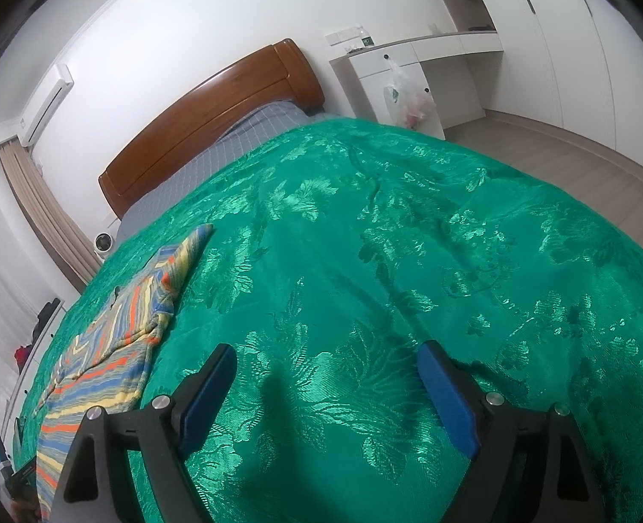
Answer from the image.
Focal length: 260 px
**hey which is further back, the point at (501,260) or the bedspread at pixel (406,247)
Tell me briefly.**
That's the bedspread at pixel (406,247).

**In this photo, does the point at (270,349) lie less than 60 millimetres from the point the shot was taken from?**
No.

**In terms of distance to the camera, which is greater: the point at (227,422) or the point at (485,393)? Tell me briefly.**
The point at (227,422) is the more distant one.

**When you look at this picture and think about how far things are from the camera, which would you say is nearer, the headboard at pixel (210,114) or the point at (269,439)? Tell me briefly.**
The point at (269,439) is closer to the camera.

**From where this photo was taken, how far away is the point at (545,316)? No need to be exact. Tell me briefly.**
Estimated at 78 millimetres.

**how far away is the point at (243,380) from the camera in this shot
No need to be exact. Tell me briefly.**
The depth is 133 millimetres.

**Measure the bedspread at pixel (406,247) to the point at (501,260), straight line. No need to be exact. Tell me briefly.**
It's about 56 millimetres.

